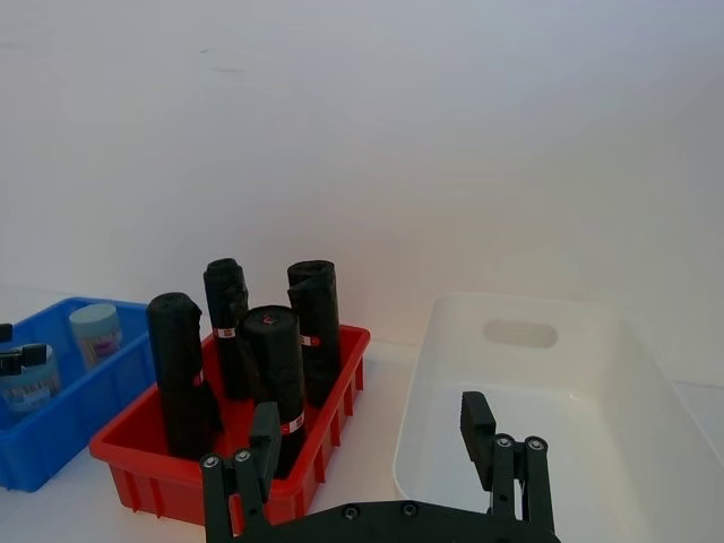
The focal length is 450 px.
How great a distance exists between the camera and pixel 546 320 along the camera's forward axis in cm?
47.8

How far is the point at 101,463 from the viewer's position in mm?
419

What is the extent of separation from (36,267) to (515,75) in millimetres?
802

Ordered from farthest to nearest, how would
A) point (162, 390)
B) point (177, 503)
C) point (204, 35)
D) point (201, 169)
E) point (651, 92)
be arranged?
point (201, 169) → point (204, 35) → point (651, 92) → point (162, 390) → point (177, 503)

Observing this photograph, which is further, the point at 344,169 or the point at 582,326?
the point at 344,169

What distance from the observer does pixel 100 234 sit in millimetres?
694

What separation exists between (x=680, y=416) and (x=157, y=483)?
1.293 ft

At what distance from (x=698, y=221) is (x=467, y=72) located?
0.289 m

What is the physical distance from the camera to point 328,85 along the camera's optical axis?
518mm

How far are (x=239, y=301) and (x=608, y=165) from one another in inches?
16.24

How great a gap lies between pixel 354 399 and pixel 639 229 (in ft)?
1.200

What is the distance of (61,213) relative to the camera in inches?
27.49

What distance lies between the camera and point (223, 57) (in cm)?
54.0

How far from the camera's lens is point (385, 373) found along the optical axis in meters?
0.555

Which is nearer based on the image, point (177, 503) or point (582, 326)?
point (177, 503)

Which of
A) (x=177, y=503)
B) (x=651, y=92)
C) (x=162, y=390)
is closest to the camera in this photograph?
(x=177, y=503)

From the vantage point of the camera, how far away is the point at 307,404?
0.488 meters

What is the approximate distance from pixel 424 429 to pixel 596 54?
40.8 centimetres

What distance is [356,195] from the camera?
0.557 metres

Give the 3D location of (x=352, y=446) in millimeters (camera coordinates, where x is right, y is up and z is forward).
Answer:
(-8, -173, 442)

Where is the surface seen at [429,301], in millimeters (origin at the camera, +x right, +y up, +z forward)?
(90, -39, 585)

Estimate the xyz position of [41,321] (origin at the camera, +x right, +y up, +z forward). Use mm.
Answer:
(-398, -62, 550)

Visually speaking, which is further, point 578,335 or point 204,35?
point 204,35
